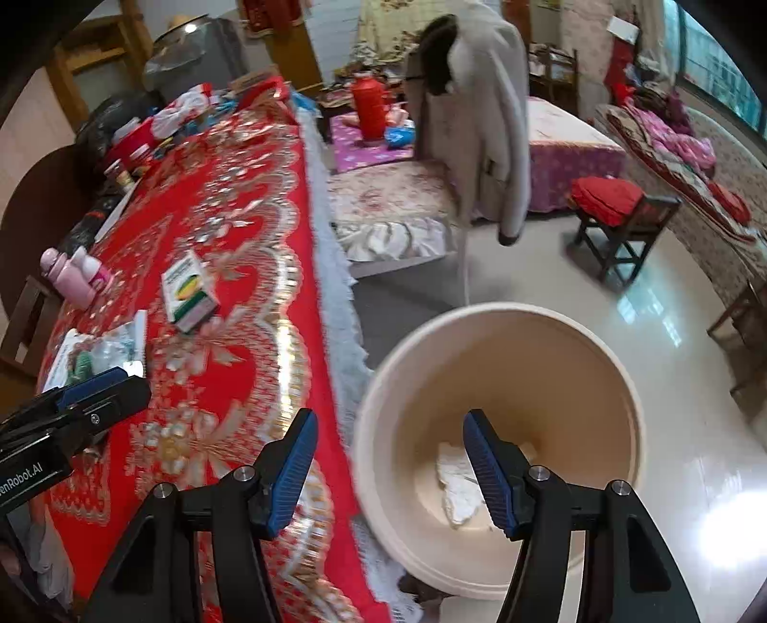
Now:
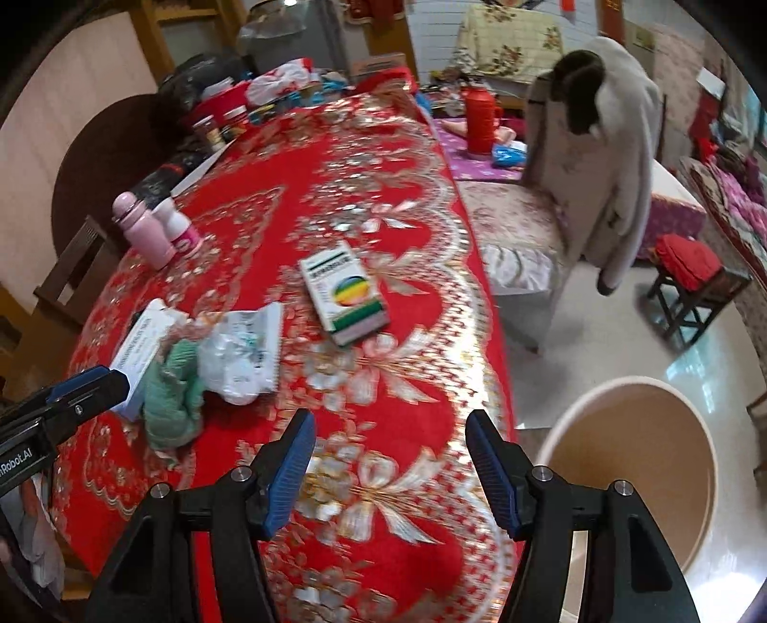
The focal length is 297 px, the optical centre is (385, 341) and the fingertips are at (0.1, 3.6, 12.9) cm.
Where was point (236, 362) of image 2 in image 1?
[117, 361]
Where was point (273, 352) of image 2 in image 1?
[140, 348]
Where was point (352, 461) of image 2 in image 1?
[190, 421]
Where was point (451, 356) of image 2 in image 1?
[258, 320]
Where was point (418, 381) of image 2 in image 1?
[233, 346]
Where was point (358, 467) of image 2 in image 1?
[194, 424]
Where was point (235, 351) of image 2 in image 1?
[118, 354]
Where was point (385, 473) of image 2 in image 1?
[209, 426]
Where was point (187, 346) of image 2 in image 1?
[85, 355]
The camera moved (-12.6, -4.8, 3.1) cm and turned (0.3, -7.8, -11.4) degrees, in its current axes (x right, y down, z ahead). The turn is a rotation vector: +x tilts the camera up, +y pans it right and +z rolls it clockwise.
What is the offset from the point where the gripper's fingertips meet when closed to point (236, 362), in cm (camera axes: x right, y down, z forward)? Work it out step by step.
In image 1: (117, 361)
Lens distortion: too large to triangulate
Estimated depth ≈ 21.2 cm
Right of the camera ≈ -11.8 cm
Down from the camera ≈ 1.7 cm
Offset = (right, down, depth) - fingertips = (-11.8, 1.7, 21.2) - (0.1, 3.6, 12.9) = (-11.9, -1.9, 8.3) cm
Between the fingers? no
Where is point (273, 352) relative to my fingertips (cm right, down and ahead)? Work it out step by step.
In image 1: (140, 348)
Lens distortion: too large to triangulate
Estimated depth ≈ 22.9 cm
Right of the camera ≈ -9.2 cm
Down from the camera ≈ 1.0 cm
Offset = (right, down, depth) - fingertips = (-9.2, 1.0, 22.9) - (0.1, 3.6, 12.9) = (-9.3, -2.6, 10.0) cm
Between the fingers? no
